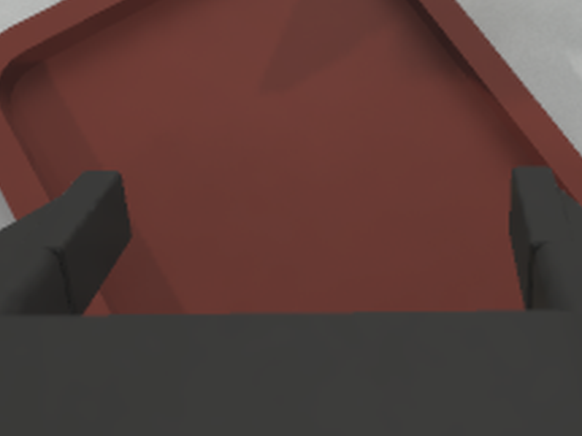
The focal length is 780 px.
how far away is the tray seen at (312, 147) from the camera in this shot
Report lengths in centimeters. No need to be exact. 19 centimeters
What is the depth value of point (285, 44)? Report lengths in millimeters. 194 millimeters
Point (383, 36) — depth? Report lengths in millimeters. 192 millimeters
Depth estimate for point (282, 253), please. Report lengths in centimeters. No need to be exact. 18 centimeters
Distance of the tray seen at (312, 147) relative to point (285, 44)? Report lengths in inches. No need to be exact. 1 inch
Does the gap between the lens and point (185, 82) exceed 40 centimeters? no
